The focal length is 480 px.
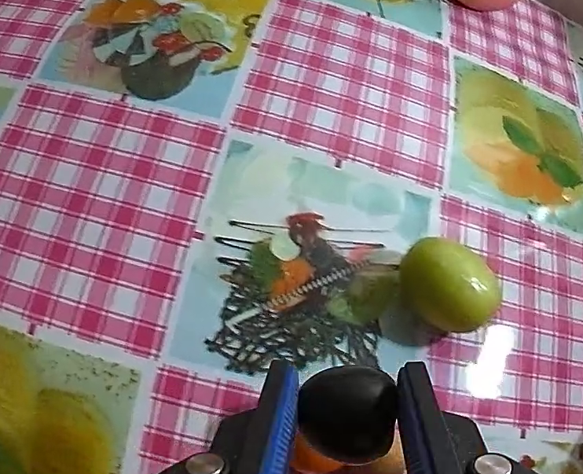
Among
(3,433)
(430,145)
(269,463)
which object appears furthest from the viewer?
(430,145)

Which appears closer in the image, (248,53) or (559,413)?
(559,413)

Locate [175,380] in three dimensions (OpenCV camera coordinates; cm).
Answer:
(-5.1, 6.1, 19.7)

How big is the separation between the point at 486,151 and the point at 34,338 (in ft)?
0.876

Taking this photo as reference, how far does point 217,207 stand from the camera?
23.0 centimetres

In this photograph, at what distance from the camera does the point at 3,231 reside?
0.671ft

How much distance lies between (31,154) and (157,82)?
0.256ft

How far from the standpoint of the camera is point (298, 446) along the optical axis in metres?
0.167

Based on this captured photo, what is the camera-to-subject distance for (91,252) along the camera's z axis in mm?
210

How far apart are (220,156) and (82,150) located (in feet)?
0.236

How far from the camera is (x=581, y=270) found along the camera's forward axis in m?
0.259

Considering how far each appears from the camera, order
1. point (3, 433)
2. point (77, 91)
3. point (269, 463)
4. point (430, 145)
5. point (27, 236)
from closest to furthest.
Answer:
point (269, 463) < point (3, 433) < point (27, 236) < point (77, 91) < point (430, 145)

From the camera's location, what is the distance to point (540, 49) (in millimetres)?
340

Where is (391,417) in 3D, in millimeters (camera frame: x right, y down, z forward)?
(25, 46, 114)

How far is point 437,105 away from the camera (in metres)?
0.279

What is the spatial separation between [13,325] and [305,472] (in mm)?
142

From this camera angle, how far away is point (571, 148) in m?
0.294

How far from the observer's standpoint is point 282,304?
21.9 cm

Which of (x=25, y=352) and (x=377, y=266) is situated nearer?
(x=25, y=352)

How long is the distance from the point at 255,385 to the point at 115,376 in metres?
0.062

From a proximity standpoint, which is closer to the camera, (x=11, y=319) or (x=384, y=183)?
(x=11, y=319)

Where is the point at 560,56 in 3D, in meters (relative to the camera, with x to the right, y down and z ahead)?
(0.225, -0.156, 0.343)

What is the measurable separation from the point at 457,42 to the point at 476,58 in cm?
1.8
